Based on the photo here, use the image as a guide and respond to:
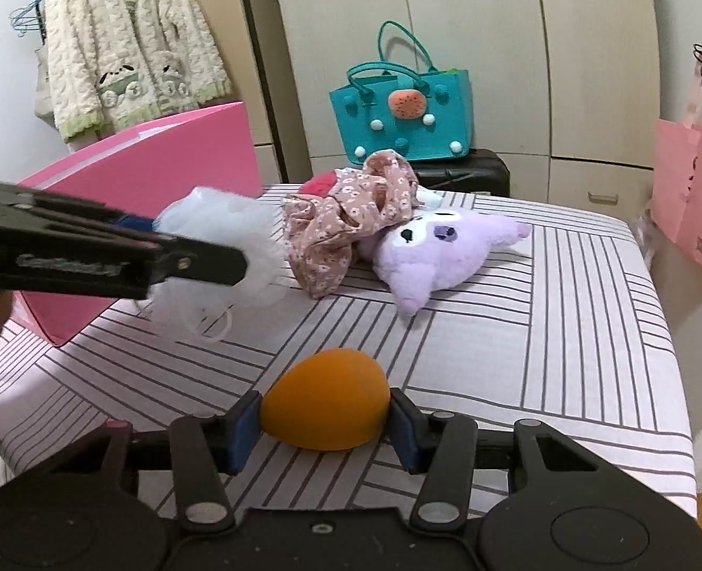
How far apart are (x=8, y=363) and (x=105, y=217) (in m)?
0.178

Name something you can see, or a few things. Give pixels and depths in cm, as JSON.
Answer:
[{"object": "orange sponge", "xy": [325, 399], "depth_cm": 12.2}]

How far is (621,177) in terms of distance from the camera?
0.899 m

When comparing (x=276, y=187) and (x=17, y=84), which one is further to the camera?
(x=17, y=84)

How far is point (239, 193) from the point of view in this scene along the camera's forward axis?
1.298 ft

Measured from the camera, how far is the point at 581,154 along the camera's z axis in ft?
2.977

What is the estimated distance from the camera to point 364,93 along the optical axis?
31.77 inches

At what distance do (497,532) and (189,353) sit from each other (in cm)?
20.0

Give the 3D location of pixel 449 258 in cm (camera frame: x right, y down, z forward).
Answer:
(5.5, -1.5, 21.5)

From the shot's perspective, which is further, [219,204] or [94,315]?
[94,315]

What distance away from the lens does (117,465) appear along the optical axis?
64mm

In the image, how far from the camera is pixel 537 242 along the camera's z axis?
0.275 meters

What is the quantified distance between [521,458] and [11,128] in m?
1.712

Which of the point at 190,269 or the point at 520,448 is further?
the point at 190,269

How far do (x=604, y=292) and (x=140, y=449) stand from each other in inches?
10.06

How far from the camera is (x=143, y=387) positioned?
189 millimetres

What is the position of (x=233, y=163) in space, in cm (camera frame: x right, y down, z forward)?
(-11.8, -12.6, 37.7)

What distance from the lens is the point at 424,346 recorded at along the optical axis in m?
0.195
